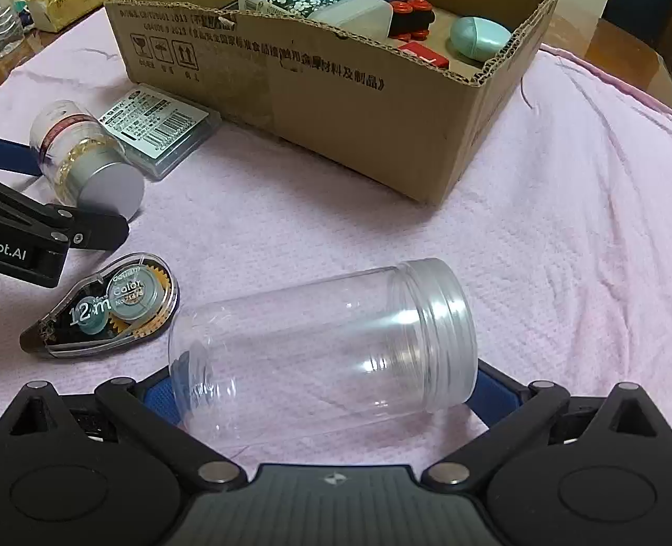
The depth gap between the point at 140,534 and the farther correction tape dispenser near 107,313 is 10.9 centimeters.
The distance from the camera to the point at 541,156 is 21.4 centimeters.
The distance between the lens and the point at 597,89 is 26.4 centimeters.
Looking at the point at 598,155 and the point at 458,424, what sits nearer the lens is the point at 458,424.
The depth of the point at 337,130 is 17.9 centimeters.
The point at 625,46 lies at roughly 35.4 centimeters from the camera.
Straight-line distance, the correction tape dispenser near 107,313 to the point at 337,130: 13.5 centimeters.
